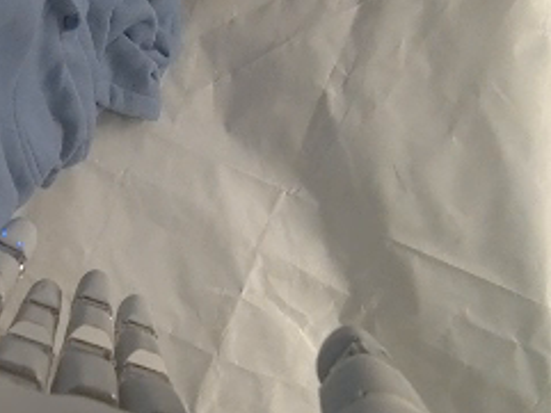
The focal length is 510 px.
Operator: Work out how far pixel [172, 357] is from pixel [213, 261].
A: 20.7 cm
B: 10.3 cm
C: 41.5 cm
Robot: B
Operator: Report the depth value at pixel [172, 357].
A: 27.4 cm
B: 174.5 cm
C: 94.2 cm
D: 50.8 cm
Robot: D
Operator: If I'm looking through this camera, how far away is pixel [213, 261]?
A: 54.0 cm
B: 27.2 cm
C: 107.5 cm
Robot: A
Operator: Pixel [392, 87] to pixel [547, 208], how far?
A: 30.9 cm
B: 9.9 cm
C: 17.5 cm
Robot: C
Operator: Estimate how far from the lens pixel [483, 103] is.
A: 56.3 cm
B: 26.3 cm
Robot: A
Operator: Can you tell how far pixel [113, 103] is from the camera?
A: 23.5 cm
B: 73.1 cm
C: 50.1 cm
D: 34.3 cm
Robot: C
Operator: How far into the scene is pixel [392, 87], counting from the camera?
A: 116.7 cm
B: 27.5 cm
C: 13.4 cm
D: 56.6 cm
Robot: D
